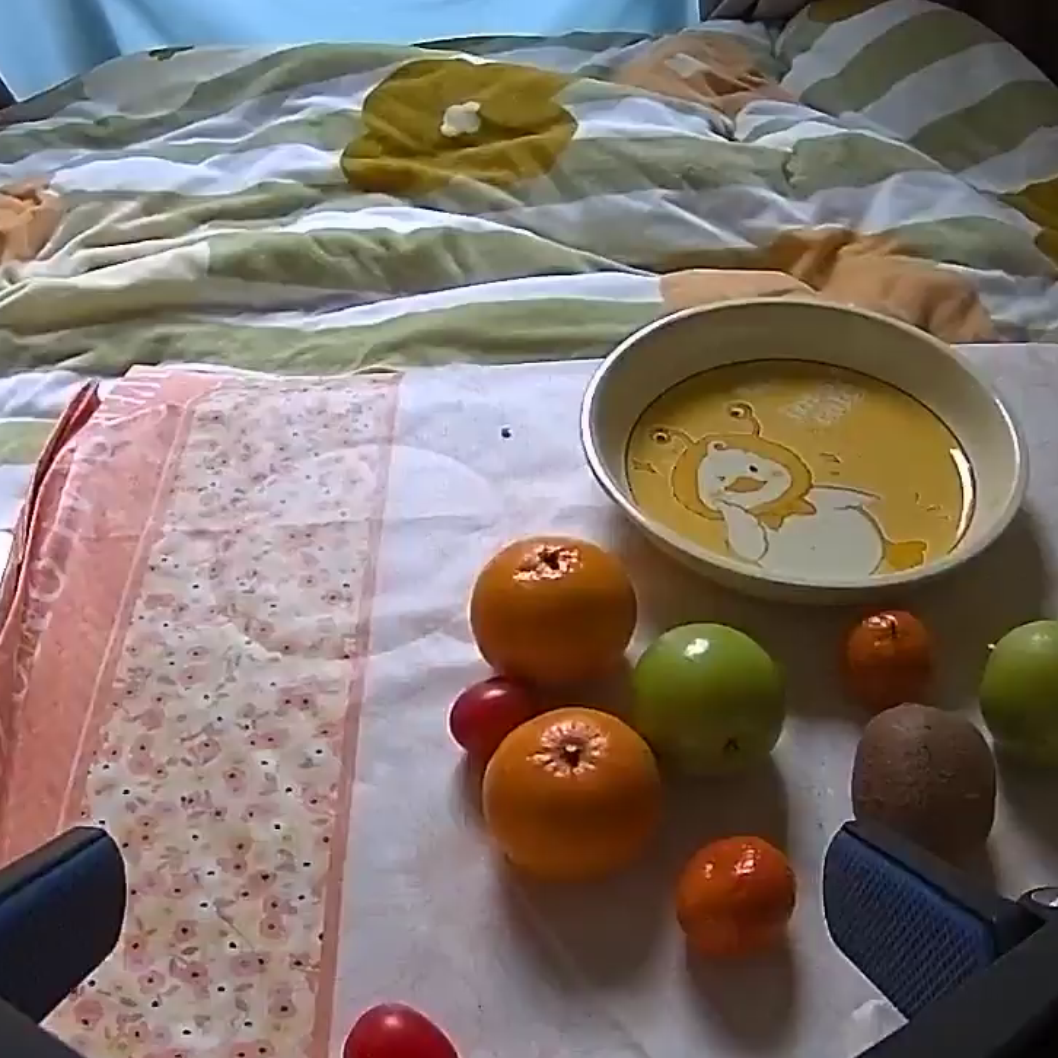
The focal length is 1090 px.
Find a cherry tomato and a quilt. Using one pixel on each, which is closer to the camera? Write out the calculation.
Cherry tomato: at (491, 716), depth ≈ 38.7 cm
Quilt: at (142, 206), depth ≈ 110.3 cm
Comparison: 38.7 < 110.3
Closer: cherry tomato
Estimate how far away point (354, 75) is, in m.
1.198
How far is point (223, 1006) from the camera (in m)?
0.343
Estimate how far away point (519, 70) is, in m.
1.119
